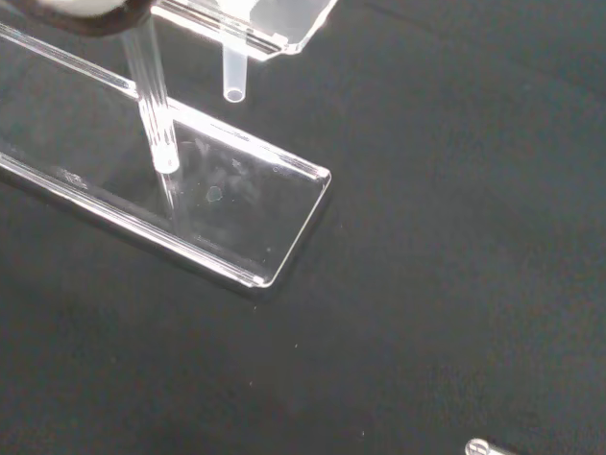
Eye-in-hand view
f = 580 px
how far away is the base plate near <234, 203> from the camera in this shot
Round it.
38 cm
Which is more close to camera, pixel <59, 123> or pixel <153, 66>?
pixel <153, 66>
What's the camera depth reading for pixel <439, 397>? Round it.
34 cm
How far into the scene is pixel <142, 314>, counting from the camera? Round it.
34 cm
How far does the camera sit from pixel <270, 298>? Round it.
36 cm
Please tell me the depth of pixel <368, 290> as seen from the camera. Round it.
36 cm
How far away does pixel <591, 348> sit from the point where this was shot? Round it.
36 cm
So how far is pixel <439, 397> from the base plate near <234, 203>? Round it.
17 cm
